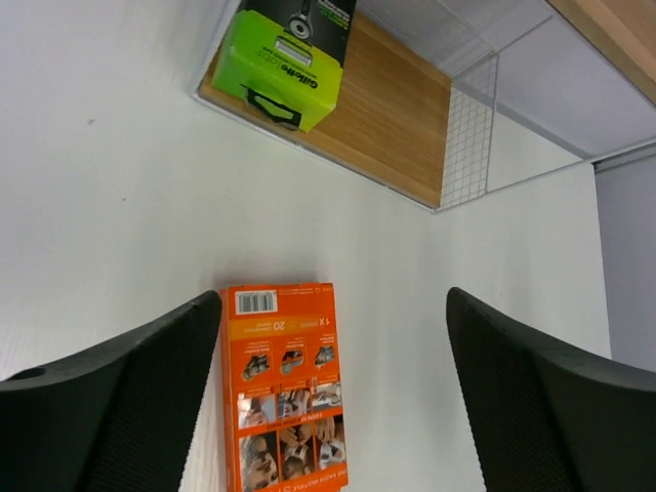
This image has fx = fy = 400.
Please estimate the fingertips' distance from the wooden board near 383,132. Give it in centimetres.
34.1 cm

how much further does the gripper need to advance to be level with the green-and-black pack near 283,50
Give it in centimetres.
25.6 cm

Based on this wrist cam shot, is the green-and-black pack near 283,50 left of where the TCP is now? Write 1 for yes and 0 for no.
1

